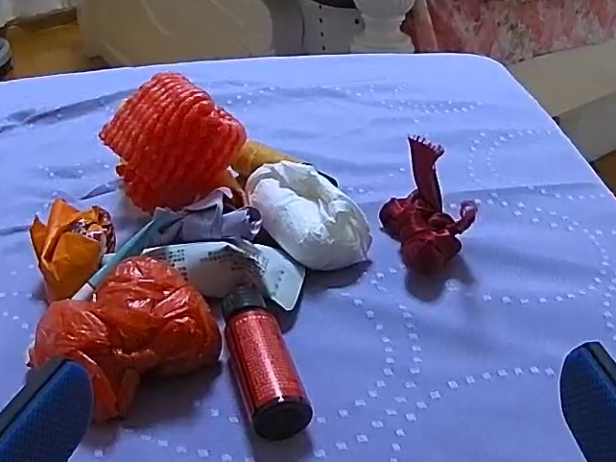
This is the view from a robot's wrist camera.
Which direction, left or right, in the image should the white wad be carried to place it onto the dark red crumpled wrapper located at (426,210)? right
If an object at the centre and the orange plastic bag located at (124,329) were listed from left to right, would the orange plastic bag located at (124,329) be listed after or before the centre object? before
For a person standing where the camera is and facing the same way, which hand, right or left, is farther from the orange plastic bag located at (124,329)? right
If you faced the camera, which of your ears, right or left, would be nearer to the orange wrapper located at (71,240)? right
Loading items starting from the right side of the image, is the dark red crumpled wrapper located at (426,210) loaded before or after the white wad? before
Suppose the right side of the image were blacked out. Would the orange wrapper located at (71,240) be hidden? no
